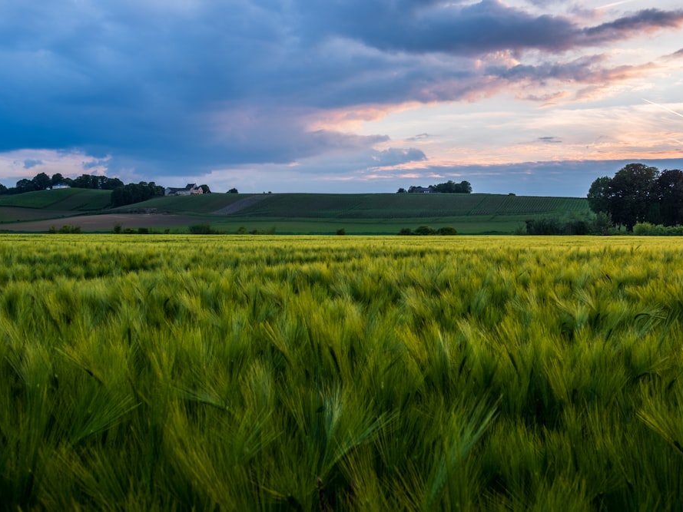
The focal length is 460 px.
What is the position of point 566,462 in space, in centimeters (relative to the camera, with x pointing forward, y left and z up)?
(75, -36, -34)

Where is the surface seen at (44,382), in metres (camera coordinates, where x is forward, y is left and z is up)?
(0.95, 0.61, -0.26)

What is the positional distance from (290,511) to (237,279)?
2.83 m

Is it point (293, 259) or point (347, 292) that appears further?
point (293, 259)

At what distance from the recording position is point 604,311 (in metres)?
2.07

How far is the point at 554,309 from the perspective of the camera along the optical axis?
2.16 metres

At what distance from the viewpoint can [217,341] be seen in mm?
1390

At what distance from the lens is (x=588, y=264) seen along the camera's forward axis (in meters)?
4.68

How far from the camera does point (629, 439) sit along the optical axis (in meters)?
0.78

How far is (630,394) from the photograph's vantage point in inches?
41.7

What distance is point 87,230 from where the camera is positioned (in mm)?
60442

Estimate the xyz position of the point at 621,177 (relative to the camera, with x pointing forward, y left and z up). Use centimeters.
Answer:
(7173, -4373, 1220)

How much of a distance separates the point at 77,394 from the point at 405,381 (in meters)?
0.69

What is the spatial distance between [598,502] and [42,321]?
1.94m

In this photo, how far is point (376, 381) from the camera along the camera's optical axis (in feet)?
3.46

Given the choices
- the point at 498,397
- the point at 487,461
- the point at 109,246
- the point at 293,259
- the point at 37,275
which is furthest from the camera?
the point at 109,246

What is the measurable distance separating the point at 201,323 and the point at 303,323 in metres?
0.40

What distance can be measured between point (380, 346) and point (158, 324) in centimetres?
111

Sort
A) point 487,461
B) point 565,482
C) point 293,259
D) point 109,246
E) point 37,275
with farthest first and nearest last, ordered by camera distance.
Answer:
point 109,246, point 293,259, point 37,275, point 487,461, point 565,482

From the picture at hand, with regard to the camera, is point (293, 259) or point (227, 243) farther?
point (227, 243)

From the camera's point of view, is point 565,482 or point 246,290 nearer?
point 565,482

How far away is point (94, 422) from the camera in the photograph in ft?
2.74

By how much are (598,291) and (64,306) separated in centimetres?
308
